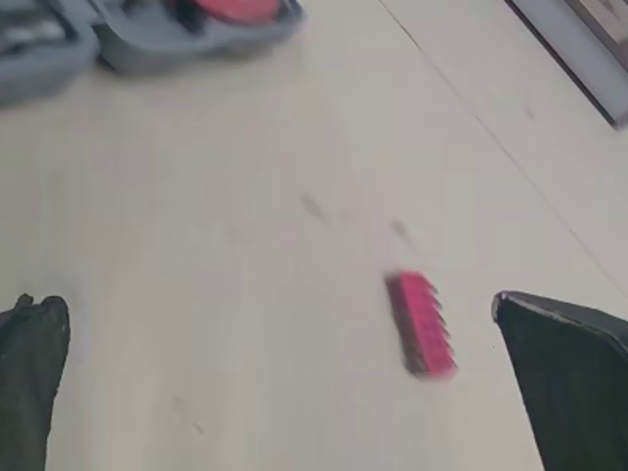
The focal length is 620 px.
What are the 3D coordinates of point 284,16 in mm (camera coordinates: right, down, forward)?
(-15, -109, 311)

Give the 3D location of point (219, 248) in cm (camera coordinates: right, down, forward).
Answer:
(-3.6, 0.5, 23.4)

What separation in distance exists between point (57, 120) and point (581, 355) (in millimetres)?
200

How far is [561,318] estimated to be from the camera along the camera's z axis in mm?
85

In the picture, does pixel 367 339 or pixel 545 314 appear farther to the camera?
pixel 367 339

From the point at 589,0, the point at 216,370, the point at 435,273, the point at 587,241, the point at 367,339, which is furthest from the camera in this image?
the point at 589,0

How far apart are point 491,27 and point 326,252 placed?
0.336 meters

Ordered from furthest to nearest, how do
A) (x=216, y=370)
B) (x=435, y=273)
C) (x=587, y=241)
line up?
1. (x=587, y=241)
2. (x=435, y=273)
3. (x=216, y=370)

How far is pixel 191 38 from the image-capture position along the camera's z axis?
28.0 centimetres

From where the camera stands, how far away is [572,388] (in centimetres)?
8.3

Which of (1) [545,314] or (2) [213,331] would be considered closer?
(1) [545,314]

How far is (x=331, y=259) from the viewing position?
26.6 cm

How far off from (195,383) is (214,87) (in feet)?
0.475

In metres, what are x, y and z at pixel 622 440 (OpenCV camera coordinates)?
(0.034, 0.023, 0.073)

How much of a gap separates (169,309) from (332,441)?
73 millimetres

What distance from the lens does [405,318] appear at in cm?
27.1

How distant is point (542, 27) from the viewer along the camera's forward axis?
1.854ft

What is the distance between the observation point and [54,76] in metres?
0.217

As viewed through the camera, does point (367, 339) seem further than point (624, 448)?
Yes

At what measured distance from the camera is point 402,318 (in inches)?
10.64

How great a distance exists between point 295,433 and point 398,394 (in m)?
0.053

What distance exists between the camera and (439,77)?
41.7 cm

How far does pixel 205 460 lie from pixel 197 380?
0.026 m
